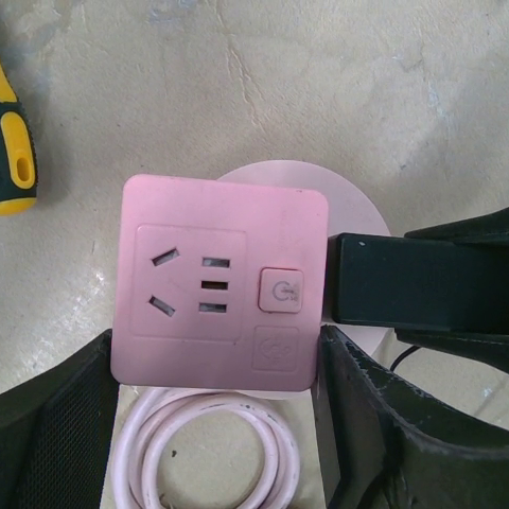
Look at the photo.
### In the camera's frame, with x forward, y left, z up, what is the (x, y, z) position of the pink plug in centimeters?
[12.6, 0.8, 0.4]

